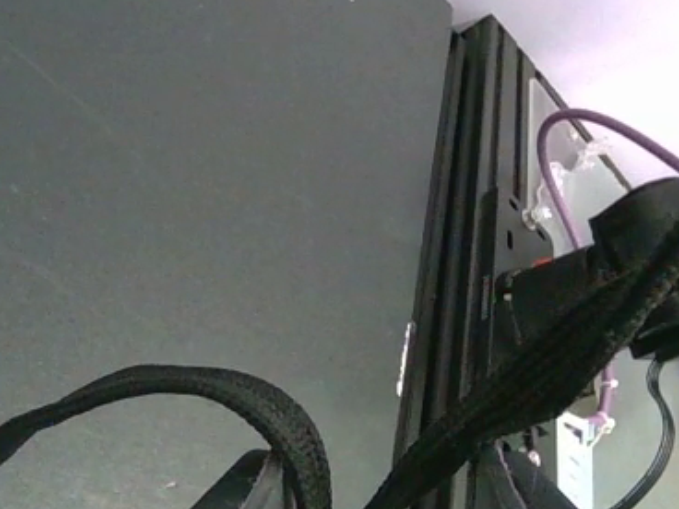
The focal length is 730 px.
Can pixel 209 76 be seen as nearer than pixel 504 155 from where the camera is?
Yes

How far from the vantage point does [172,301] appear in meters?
0.270

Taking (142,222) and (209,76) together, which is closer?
(142,222)

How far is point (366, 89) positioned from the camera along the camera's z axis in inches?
16.81

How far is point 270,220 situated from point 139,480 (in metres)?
0.129

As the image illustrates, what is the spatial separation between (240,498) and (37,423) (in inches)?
6.26

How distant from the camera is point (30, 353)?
0.225m

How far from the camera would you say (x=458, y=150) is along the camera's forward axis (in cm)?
49.3

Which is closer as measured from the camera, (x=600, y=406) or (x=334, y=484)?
(x=334, y=484)

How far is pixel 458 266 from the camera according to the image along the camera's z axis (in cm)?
42.4

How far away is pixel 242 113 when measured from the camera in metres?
0.337

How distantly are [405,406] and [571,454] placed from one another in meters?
0.151

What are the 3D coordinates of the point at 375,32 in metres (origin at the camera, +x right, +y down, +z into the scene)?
(0.023, -0.142, 0.460)

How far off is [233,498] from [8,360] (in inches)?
6.66

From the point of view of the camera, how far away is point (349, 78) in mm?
417

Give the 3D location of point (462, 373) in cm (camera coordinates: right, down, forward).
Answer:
(6.5, 6.2, 37.9)

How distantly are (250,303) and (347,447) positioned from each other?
0.075 meters

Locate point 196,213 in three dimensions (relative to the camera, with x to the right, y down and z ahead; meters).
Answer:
(-0.057, -0.017, 0.295)

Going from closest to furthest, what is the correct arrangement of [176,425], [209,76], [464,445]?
[464,445] → [176,425] → [209,76]

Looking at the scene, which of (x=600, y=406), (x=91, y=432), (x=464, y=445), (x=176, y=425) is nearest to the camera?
(x=464, y=445)

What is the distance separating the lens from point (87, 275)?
24.8cm

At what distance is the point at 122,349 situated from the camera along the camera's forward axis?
0.815 ft

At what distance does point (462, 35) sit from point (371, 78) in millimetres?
220
